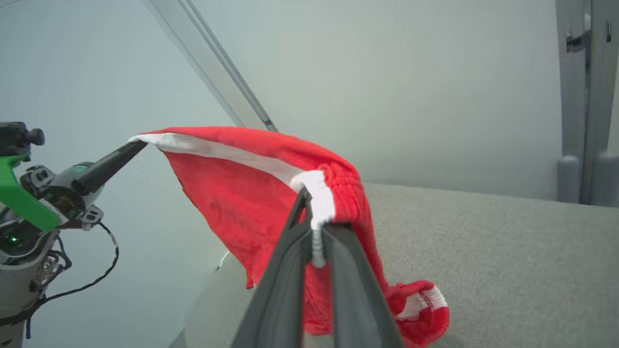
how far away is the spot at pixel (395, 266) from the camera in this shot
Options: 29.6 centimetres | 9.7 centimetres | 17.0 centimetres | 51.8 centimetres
29.6 centimetres
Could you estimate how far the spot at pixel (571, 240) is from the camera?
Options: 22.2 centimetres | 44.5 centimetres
22.2 centimetres
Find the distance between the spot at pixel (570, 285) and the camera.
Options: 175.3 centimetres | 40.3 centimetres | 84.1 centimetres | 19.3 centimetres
19.3 centimetres
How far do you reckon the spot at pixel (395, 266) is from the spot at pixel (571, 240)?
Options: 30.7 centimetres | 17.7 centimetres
17.7 centimetres
